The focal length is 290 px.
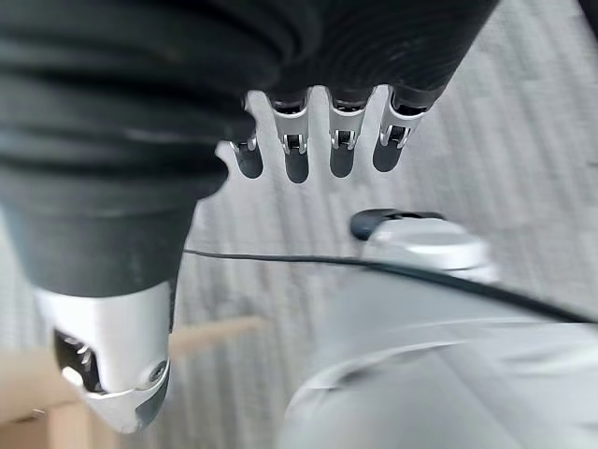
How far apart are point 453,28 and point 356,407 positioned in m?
0.19

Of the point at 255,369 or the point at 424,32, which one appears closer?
the point at 424,32

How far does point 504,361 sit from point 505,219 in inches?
19.93

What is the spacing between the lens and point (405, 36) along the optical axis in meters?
0.07

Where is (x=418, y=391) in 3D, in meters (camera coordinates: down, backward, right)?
(0.090, -0.173, 0.078)

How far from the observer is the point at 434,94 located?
0.374ft

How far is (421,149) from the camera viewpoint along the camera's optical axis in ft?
2.02

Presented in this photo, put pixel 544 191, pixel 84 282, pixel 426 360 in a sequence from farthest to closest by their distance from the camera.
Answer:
pixel 544 191 → pixel 426 360 → pixel 84 282

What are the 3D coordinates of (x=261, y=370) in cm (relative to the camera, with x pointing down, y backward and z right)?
(28.9, -64.1, -5.0)

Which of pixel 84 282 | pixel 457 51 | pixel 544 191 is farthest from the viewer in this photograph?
pixel 544 191

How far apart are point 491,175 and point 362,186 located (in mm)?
246

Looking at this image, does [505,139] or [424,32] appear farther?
[505,139]

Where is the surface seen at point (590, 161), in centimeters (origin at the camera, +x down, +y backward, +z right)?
(-14.4, -54.3, 57.6)

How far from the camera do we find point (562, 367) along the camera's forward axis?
156mm

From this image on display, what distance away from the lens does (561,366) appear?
15.6 cm

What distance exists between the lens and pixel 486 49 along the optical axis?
0.61 meters

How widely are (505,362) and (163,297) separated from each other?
7.69 inches

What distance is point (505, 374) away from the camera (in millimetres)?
163

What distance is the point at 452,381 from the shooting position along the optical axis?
0.17 meters

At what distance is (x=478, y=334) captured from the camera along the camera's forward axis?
19.2 centimetres

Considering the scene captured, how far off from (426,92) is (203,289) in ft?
2.20

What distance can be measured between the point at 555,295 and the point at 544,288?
21 mm

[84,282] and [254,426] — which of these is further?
[254,426]
